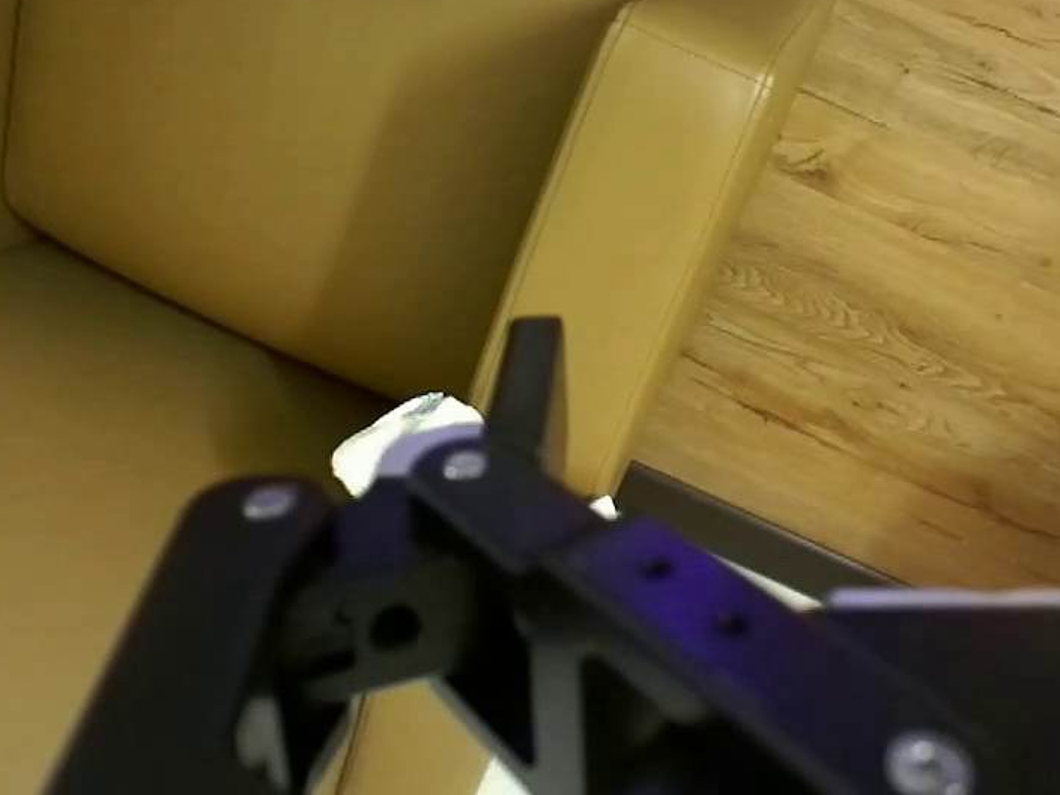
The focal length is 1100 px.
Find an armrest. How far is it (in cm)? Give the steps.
Pixel: (708, 45)
Edges: (558, 156), (727, 233)
Size in pixels = √((727 - 558)² + (233 - 156)²) = 186 px
Physical size ≈ 11.1 cm
Depth = focal length × physical size / size in pixels = 1100 × 11.1 / 186 = 65.6 cm
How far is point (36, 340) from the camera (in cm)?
100.5
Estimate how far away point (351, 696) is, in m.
0.113
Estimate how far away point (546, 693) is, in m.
0.098
